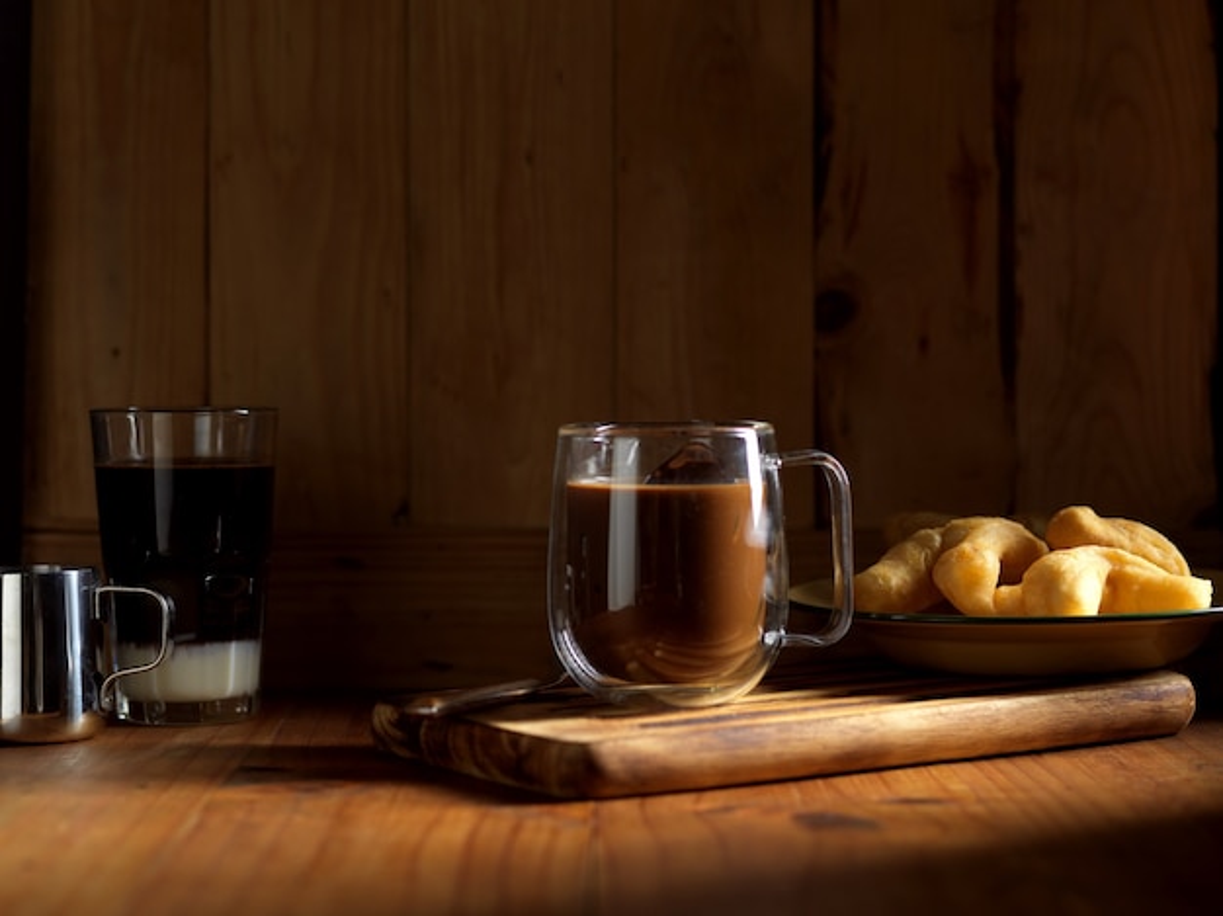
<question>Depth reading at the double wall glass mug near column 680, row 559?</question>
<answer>Approximately 98.0 cm.</answer>
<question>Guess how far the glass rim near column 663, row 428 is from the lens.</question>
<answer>Approximately 99.0 cm.</answer>
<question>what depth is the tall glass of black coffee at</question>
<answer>Approximately 107.4 cm.</answer>
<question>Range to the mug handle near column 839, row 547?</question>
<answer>Approximately 103.6 cm.</answer>
